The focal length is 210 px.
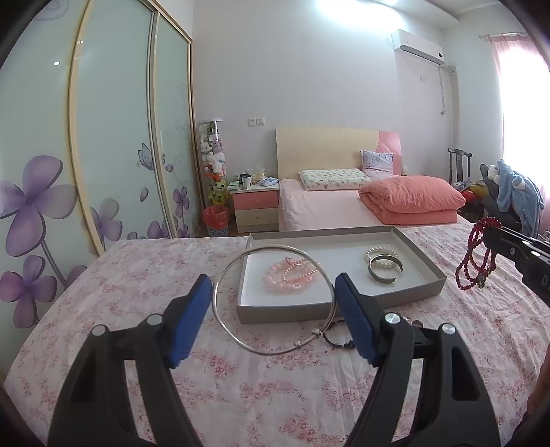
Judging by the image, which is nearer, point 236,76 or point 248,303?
point 248,303

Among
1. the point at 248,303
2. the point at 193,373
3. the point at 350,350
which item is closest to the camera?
the point at 193,373

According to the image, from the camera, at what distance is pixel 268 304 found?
289 millimetres

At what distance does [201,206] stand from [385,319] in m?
2.402

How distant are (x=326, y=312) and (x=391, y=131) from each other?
100.57 inches

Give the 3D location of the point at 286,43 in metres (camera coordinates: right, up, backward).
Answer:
(0.132, 1.954, -1.661)

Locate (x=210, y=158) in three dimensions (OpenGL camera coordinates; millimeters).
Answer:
(-630, 654, -1967)

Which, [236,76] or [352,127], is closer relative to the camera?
[236,76]

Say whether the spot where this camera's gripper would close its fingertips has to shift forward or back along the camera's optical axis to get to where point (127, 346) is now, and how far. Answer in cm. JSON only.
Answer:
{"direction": "back", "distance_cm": 7.4}

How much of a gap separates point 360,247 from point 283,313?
0.791ft

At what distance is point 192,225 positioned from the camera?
1.979 m

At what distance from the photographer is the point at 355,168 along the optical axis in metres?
2.162

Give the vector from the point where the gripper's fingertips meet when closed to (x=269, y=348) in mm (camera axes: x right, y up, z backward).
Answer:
(-6, -113, -90)

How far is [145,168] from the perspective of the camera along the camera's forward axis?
119.6cm

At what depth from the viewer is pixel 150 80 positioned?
1055mm

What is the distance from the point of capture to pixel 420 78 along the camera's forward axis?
1.743 meters

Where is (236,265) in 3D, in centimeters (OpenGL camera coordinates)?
(-7.1, -7.6, -38.7)

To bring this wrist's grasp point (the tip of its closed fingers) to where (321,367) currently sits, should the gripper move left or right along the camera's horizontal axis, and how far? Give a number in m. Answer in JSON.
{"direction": "right", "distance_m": 0.052}

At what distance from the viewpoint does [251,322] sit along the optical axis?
0.256 meters

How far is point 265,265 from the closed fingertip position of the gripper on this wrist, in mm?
250

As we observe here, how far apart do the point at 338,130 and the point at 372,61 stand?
41.61 inches

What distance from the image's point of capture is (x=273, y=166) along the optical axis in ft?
7.286

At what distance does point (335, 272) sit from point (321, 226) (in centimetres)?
86.8

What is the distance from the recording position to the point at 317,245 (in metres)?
0.429

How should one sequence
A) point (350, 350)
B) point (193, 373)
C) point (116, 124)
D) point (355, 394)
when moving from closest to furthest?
point (355, 394)
point (193, 373)
point (350, 350)
point (116, 124)

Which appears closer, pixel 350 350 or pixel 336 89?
pixel 350 350

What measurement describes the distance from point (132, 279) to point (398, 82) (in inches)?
116.40
